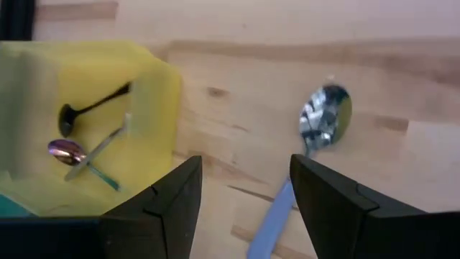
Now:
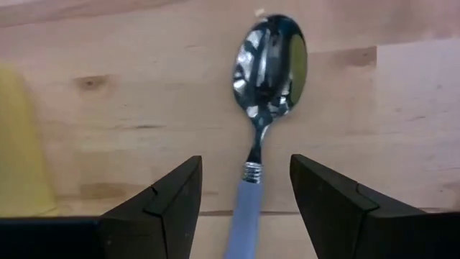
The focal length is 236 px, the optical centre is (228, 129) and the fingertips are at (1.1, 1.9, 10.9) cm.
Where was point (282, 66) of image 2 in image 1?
[332, 117]
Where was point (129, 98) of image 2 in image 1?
[234, 108]
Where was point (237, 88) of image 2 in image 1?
[302, 121]
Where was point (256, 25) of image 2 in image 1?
[324, 86]
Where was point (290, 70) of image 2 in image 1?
[337, 120]
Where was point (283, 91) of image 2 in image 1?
[329, 132]
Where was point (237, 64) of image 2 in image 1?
[304, 108]
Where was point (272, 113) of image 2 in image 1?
[318, 143]
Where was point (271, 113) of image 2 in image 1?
[317, 142]
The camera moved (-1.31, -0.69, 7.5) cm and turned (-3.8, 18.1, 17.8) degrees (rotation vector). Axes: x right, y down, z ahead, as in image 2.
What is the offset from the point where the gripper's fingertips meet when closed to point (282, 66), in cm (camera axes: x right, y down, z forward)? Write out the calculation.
In image 1: (332, 117)
Lens distortion: small
Without the rotation = (332, 117) rotated by (3.8, -18.1, -17.8) degrees = (243, 85)
Disparity in x = 243 - 282 = -39 px
Pixels from centre = 243 - 228 = 15 px
Depth = (focal length × move right - pixels from centre × move ahead) / disparity = (236 × (-1.31) - 15 × 7.5) / (-39) = (-309.16 - 112.5) / (-39) = -421.66 / (-39) = 10.8 cm
Right of the camera = (x - centre x) × depth / focal length = (282 - 228) × 10.8 / 236 = 2.5 cm
Down from the camera = (y - centre y) × depth / focal length = (66 - 129) × 10.8 / 236 = -2.9 cm
From the fingertips = (right, down, depth) - fingertips = (2.5, -2.9, 10.8) - (1.1, 1.9, 10.9) = (1.4, -4.8, -0.1) cm
Is that point where the fingertips would close? no
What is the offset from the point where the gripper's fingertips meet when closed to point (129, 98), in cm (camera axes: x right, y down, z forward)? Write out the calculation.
In image 1: (234, 108)
Lens distortion: small
Without the rotation = (234, 108) rotated by (3.8, -18.1, -17.8) degrees = (149, 102)
Disparity in x = 149 - 129 = 20 px
Pixels from centre = 149 - 228 = -79 px
Depth = (focal length × move right - pixels from centre × move ahead) / disparity = (236 × (-1.31) - (-79) × 7.5) / 20 = (-309.16 - (-592.5)) / 20 = 283.34 / 20 = 14.2 cm
Right of the camera = (x - centre x) × depth / focal length = (129 - 228) × 14.2 / 236 = -6.0 cm
Down from the camera = (y - centre y) × depth / focal length = (98 - 129) × 14.2 / 236 = -1.9 cm
From the fingertips = (right, down, depth) - fingertips = (-6.0, -1.9, 14.2) - (1.1, 1.9, 10.9) = (-7.1, -3.8, 3.3) cm
Is that point where the fingertips would close? no
